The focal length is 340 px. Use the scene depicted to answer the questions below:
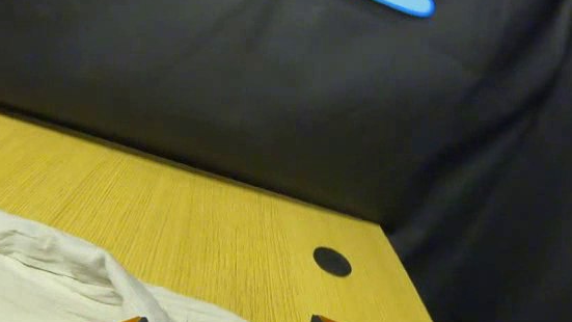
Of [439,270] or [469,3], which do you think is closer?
[469,3]

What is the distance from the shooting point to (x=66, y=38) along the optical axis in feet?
1.19

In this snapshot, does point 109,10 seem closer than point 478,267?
Yes

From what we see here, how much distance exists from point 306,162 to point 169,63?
252mm

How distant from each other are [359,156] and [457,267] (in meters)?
0.33

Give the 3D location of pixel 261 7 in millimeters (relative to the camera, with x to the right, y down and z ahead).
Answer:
(-25, -233, 403)

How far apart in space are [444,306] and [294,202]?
404 millimetres

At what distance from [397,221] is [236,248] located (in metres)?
0.38

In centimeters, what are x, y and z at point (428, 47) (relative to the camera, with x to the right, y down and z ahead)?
(22.2, -19.7, 45.1)

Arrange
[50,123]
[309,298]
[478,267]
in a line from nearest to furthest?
[309,298]
[50,123]
[478,267]

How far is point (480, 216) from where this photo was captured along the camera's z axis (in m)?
0.57

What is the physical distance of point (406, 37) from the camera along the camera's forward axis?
1.445 feet

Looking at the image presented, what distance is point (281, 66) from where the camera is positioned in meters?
0.43

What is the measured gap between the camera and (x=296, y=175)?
499 millimetres

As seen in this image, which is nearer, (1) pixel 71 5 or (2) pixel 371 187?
(1) pixel 71 5

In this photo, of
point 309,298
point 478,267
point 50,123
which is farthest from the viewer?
point 478,267

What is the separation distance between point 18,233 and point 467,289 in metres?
0.70

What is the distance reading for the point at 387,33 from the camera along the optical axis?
0.44 metres

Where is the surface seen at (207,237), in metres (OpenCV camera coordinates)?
(-0.080, 0.089, 0.327)

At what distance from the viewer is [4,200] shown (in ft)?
0.74

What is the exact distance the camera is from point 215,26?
403mm

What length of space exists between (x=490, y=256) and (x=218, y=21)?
650 millimetres

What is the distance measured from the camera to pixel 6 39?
1.078ft
